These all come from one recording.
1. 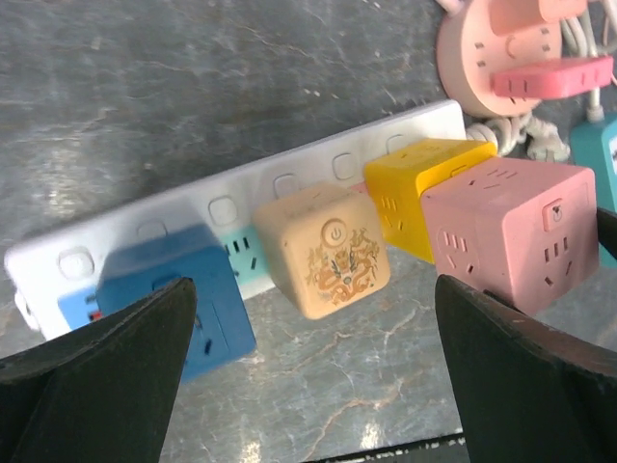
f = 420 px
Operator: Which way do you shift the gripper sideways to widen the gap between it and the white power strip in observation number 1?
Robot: right
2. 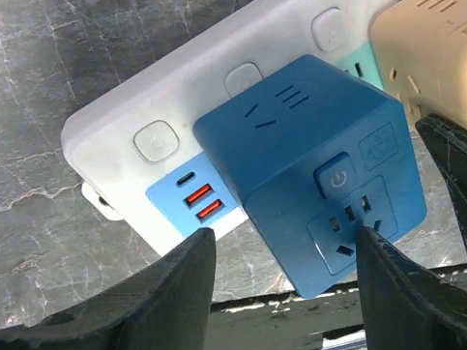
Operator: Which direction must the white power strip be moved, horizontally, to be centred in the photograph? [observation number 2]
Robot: right
